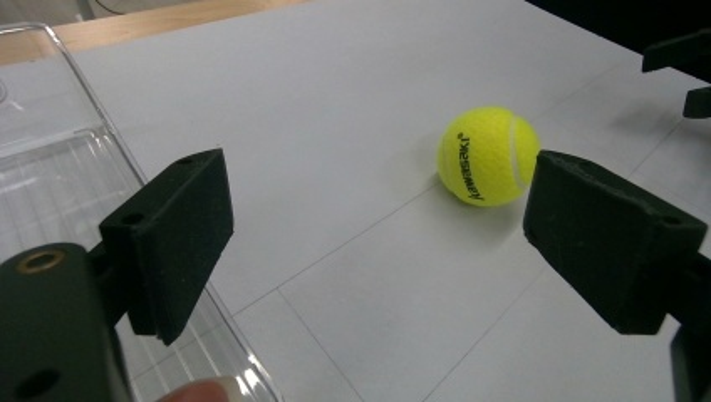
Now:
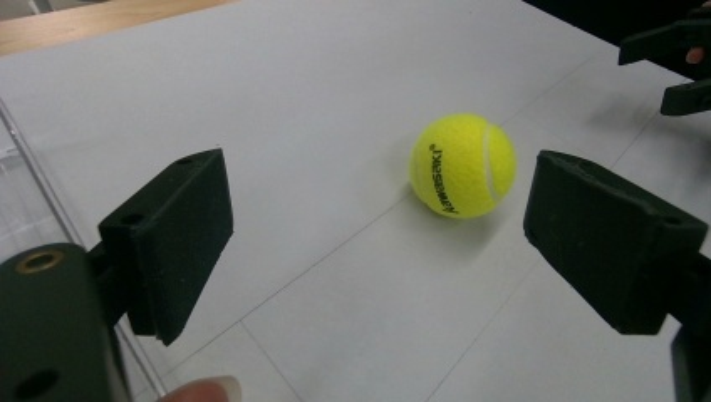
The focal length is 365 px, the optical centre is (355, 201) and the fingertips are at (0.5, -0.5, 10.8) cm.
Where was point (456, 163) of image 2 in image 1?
[483, 150]
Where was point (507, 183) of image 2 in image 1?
[531, 171]
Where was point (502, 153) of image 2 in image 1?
[527, 142]
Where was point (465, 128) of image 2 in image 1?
[492, 118]
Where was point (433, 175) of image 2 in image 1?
[460, 161]
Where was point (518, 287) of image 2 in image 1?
[542, 272]
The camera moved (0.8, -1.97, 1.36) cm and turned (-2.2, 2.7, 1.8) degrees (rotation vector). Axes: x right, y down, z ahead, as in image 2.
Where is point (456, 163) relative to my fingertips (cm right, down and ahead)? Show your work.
Same point in image 1: (483, 150)
Lens distortion: small
With the camera's turn undone = (483, 150) rotated by (2.2, -2.7, -1.8) degrees = (463, 133)
Parallax in y = 133 - 163 = -30 px
Pixels from centre = 133 - 201 = -68 px
Depth = (focal length * move down - pixels from centre * move ahead) / parallax = (365 * (-1.97) - (-68) * 1.36) / (-30) = (-719.05 - (-92.48)) / (-30) = -626.57 / (-30) = 20.9 cm
Right of the camera = (x - centre x) * depth / focal length = (456 - 355) * 20.9 / 365 = 5.8 cm
Down from the camera = (y - centre y) * depth / focal length = (163 - 201) * 20.9 / 365 = -2.2 cm
Offset = (right, down, depth) - fingertips = (5.8, -2.2, 20.9) - (0.5, -0.5, 10.8) = (5.3, -1.7, 10.1) cm
Between the fingers? no
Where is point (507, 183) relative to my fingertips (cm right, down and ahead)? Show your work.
Same point in image 1: (531, 171)
Lens distortion: small
With the camera's turn undone = (531, 171) rotated by (2.2, -2.7, -1.8) degrees = (510, 152)
Parallax in y = 152 - 183 = -31 px
Pixels from centre = 152 - 201 = -49 px
Depth = (focal length * move down - pixels from centre * move ahead) / parallax = (365 * (-1.97) - (-49) * 1.36) / (-31) = (-719.05 - (-66.64)) / (-31) = -652.41 / (-31) = 21.0 cm
Right of the camera = (x - centre x) * depth / focal length = (507 - 355) * 21.0 / 365 = 8.7 cm
Down from the camera = (y - centre y) * depth / focal length = (183 - 201) * 21.0 / 365 = -1.0 cm
Offset = (right, down, depth) - fingertips = (8.7, -1.0, 21.0) - (0.5, -0.5, 10.8) = (8.2, -0.5, 10.2) cm
Between the fingers? no
